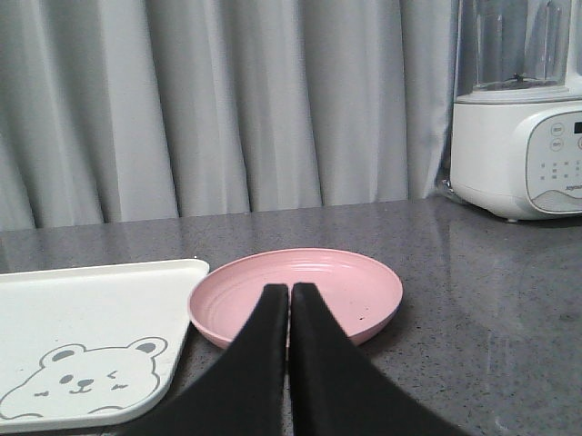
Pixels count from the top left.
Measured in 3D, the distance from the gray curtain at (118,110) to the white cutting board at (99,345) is forty-seven centimetres.
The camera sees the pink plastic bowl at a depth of forty-four centimetres.
